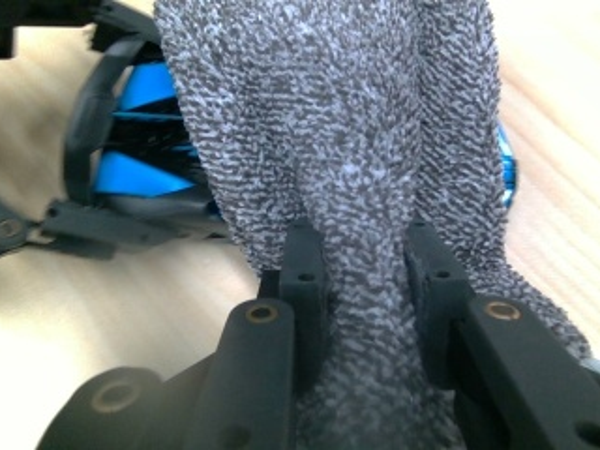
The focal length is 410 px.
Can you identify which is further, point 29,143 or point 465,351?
point 29,143

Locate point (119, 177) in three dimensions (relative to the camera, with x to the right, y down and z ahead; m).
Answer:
(-0.059, -0.016, 0.137)

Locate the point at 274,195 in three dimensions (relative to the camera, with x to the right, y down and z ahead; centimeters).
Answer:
(-0.6, -0.7, 9.8)

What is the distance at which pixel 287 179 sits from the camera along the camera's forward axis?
0.098 meters

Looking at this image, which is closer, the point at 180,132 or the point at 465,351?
the point at 465,351

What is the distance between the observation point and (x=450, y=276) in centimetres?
7.3

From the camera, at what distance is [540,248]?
5.51 inches

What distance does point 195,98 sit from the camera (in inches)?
3.70

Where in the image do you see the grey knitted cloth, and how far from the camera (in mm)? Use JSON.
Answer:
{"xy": [364, 169], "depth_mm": 92}

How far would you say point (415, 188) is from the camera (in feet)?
0.313

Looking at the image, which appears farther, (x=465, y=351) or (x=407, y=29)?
(x=407, y=29)

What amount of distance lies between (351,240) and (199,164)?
0.068m

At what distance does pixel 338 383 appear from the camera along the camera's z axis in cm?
7.7

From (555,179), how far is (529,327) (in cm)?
10.7

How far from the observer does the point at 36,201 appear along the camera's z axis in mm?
172

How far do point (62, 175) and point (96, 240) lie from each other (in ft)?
0.079

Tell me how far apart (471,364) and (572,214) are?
0.348ft

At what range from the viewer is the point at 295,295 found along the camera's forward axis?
2.92 inches
